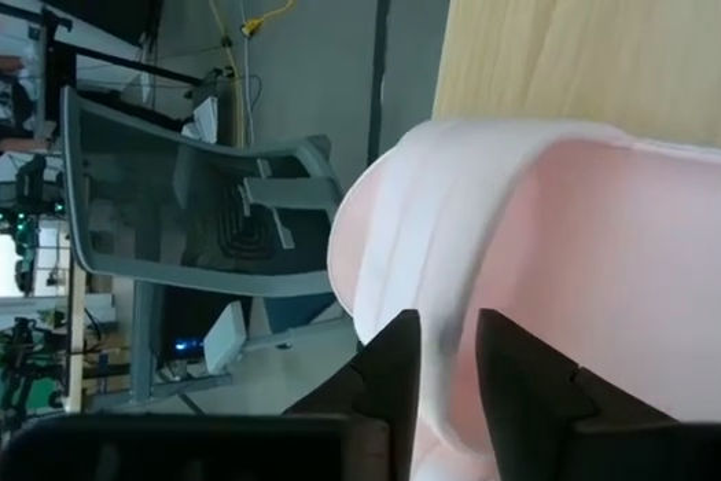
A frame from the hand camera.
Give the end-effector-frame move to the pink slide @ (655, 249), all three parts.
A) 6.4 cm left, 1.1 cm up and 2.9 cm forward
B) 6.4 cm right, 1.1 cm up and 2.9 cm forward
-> B) 6.4 cm right, 1.1 cm up and 2.9 cm forward
